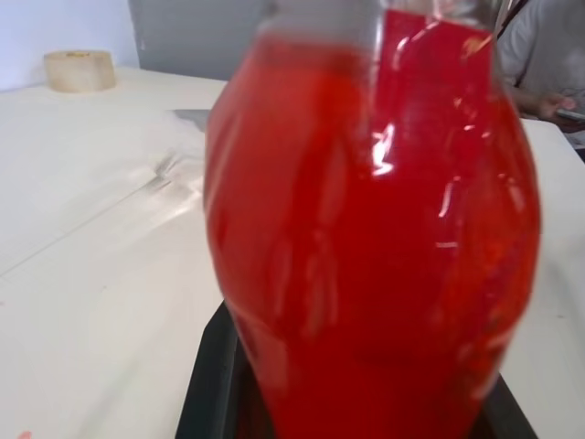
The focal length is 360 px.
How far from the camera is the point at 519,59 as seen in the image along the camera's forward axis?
954 millimetres

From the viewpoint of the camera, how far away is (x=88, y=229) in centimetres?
24.5

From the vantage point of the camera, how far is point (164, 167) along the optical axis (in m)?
0.299

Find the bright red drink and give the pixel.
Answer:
(366, 229)

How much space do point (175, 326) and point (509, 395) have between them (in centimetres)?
15.0

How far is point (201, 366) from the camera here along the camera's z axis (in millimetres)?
64

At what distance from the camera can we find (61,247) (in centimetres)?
22.8

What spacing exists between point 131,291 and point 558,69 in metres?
1.125

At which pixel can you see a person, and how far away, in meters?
[545, 55], 0.916 meters

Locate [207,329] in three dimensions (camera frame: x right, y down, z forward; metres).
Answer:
(-0.017, 0.022, 0.073)

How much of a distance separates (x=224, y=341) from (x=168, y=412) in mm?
103

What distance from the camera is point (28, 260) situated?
21.8 centimetres

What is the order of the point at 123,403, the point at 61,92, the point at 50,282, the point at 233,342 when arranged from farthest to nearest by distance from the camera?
the point at 61,92 → the point at 50,282 → the point at 123,403 → the point at 233,342

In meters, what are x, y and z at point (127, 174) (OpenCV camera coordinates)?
(-0.141, -0.042, 0.309)

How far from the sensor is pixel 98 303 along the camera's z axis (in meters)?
0.190

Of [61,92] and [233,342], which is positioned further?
[61,92]

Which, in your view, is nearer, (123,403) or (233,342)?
(233,342)

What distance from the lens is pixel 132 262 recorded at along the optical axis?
21.9 centimetres

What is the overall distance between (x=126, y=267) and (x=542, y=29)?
45.50 inches
